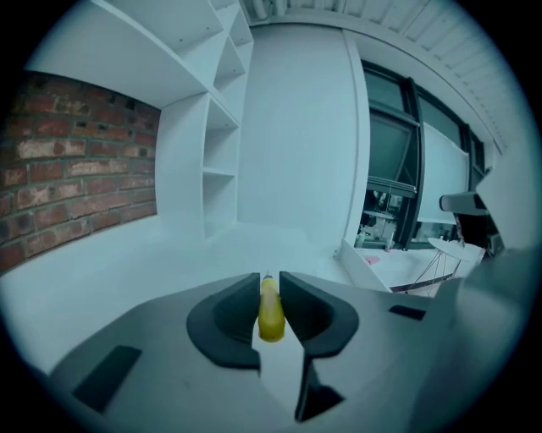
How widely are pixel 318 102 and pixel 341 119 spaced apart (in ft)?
0.652

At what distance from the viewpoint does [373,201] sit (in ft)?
3.905

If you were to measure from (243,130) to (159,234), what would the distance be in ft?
2.686

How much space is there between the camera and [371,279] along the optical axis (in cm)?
31.8

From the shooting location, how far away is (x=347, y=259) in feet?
1.665

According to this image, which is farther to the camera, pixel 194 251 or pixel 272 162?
pixel 272 162

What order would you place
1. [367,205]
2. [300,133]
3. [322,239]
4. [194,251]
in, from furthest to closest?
[367,205], [322,239], [300,133], [194,251]

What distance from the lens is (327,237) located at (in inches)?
35.48

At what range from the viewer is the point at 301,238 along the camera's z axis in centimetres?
54.0

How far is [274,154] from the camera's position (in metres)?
0.816

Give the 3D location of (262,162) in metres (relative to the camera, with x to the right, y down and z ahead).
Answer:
(-0.049, -0.352, 0.839)

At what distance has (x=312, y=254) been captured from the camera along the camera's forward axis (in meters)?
0.607

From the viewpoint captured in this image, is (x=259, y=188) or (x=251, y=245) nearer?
(x=251, y=245)

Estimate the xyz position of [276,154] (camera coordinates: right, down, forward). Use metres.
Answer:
(0.043, -0.404, 0.815)

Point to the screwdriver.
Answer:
(269, 318)

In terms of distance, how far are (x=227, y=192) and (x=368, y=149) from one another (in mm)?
979

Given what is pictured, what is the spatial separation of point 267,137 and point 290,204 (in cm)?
49.0

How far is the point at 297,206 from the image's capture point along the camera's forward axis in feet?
2.882
